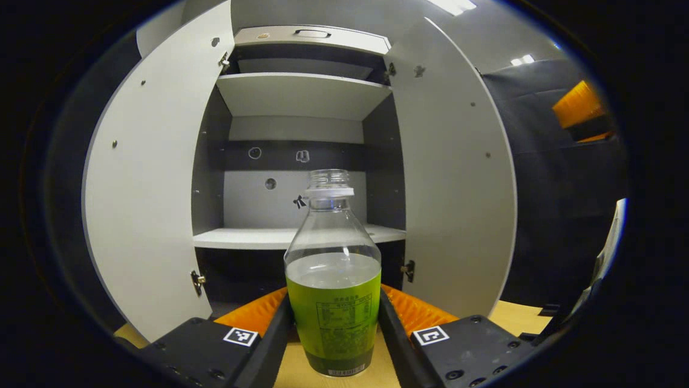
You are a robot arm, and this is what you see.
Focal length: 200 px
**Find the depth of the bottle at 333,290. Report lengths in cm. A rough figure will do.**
9 centimetres

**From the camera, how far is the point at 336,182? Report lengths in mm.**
117 millimetres

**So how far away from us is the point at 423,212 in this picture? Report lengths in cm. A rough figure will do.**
37 centimetres

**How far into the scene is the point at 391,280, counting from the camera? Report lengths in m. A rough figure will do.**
0.46 metres

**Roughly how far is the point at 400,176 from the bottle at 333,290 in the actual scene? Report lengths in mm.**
413 millimetres

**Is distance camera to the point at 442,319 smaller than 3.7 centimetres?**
no

